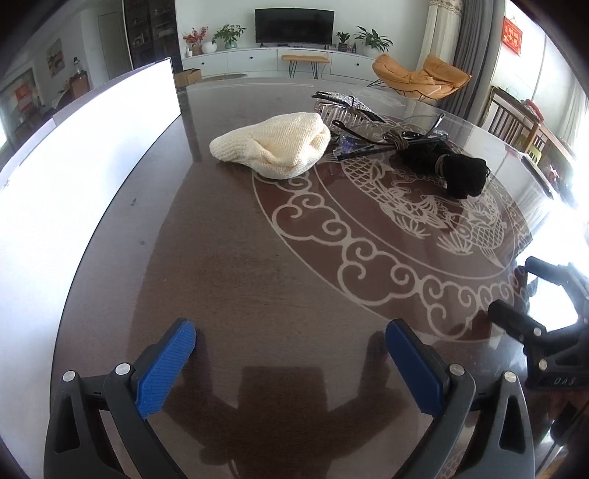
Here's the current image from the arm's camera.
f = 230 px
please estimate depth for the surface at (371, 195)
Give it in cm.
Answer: 17.5 cm, roughly.
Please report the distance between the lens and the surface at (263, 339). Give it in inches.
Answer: Its depth is about 4.5 in.
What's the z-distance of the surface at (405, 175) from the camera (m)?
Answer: I'd estimate 0.196 m.
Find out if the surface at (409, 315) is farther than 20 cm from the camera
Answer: No
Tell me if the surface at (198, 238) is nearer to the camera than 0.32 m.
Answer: Yes
